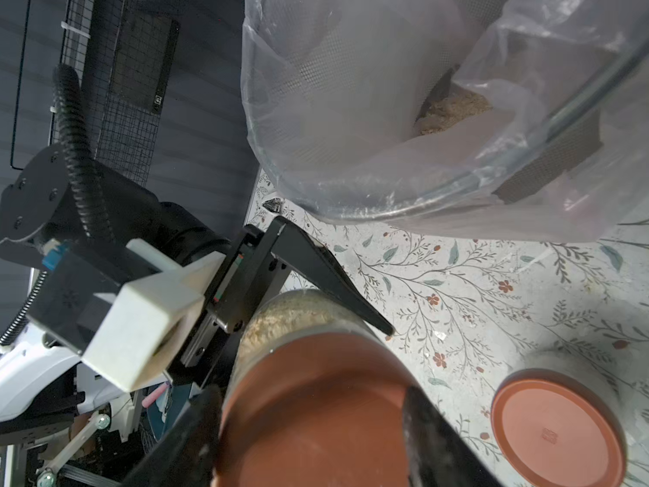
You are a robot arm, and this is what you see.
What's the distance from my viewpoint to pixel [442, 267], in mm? About 406 millimeters.
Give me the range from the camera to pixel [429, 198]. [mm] 130 millimeters or so.
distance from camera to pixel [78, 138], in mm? Approximately 122 millimeters.
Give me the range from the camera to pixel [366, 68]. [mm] I'd estimate 302 millimeters.
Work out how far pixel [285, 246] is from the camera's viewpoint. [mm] That's 168 millimeters.
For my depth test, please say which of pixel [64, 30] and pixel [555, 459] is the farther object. Pixel [64, 30] is farther.
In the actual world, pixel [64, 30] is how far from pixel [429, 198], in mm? I'd say 635 millimeters.
